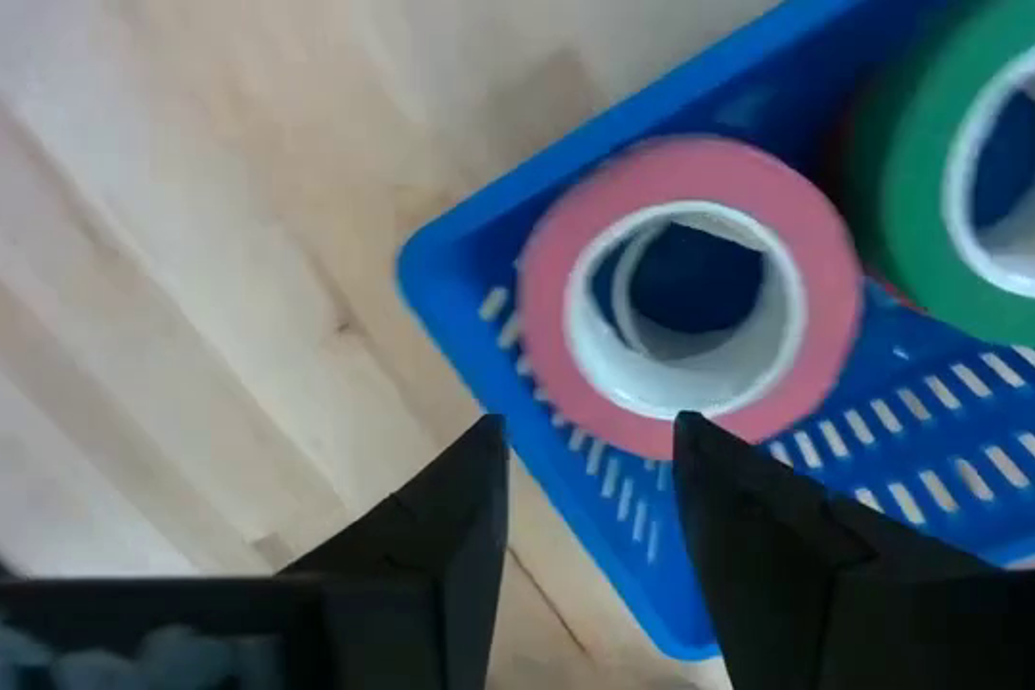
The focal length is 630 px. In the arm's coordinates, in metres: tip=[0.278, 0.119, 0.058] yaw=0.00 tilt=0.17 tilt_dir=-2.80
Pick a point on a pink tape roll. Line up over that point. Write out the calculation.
Pink tape roll: pixel (750, 374)
Going straight down, the gripper lands at: (611, 393)
Gap right in the image: about 0.028 m
Gap up in the image: about 0.002 m
Image right, in the arm's axes = (cos(yaw), sin(yaw)) = (cos(0.00), sin(0.00)) = (1.000, 0.000)
Image up, in the arm's axes = (-sin(yaw), cos(yaw)) = (0.000, 1.000)
Move = gap right * image right + gap up * image up = 0.028 * (1.000, 0.000) + 0.002 * (0.000, 1.000) = (0.028, 0.002) m
New position = tip + move = (0.278, 0.119) + (0.028, 0.002) = (0.306, 0.121) m
Distance to move = sqrt(0.028^2 + 0.002^2) = 0.028 m
Lined up before moving (within 0.02 m)? 0.028 >= 0.02, so no
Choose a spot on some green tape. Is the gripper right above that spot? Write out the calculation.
Green tape: pixel (913, 112)
Going straight down, the gripper lands at: (611, 393)
Gap right in the image: about 0.046 m
Gap up in the image: about 0.054 m
Image right, in the arm's axes = (cos(yaw), sin(yaw)) = (cos(0.00), sin(0.00)) = (1.000, 0.000)
Image up, in the arm's axes = (-sin(yaw), cos(yaw)) = (0.000, 1.000)
Move = gap right * image right + gap up * image up = 0.046 * (1.000, 0.000) + 0.054 * (0.000, 1.000) = (0.046, 0.054) m
New position = tip + move = (0.278, 0.119) + (0.046, 0.054) = (0.324, 0.173) m
Distance to move = sqrt(0.046^2 + 0.054^2) = 0.071 m
Lined up (within 0.02 m)? 0.071 >= 0.02, so no
